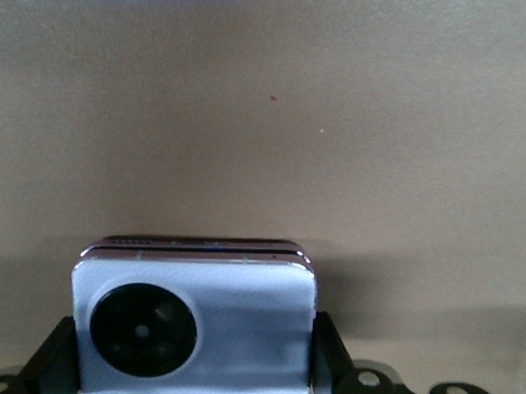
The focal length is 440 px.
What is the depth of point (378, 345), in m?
0.154
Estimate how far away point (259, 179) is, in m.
0.128
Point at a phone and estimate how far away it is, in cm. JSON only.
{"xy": [193, 327], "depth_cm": 12.7}
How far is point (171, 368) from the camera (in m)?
0.129
